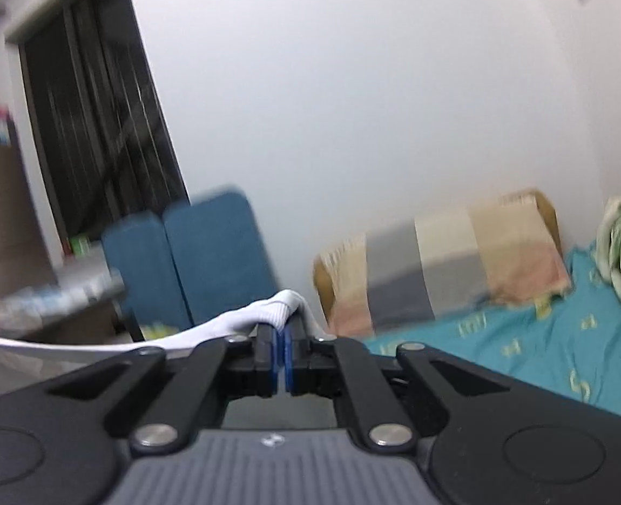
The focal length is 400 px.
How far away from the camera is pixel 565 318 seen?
0.750 m

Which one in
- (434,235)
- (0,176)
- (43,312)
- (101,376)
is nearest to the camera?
(101,376)

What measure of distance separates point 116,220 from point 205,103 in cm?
74.5

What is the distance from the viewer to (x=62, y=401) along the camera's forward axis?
59mm

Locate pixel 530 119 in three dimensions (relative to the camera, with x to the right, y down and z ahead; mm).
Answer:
(781, -446, 1201)

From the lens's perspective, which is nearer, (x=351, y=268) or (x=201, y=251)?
(x=351, y=268)

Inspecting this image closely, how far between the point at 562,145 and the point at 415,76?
591 mm

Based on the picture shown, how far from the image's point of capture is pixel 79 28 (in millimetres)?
1605

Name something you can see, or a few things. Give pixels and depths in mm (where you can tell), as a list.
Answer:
- teal sheet (565, 343): 671 mm
- white garment (213, 326)
- striped pillow (445, 257): 1099 mm

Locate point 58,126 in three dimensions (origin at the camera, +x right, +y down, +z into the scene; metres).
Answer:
(-1.332, -0.656, 1.758)

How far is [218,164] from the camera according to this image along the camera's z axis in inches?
59.07

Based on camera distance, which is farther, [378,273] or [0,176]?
[0,176]

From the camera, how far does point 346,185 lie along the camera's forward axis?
139.8 centimetres

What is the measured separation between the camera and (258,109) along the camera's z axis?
4.647 ft

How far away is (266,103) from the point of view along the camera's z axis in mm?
1406

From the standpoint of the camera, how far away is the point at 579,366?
585 mm

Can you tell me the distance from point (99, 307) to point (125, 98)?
123.3cm

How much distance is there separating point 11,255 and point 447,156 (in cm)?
198.8
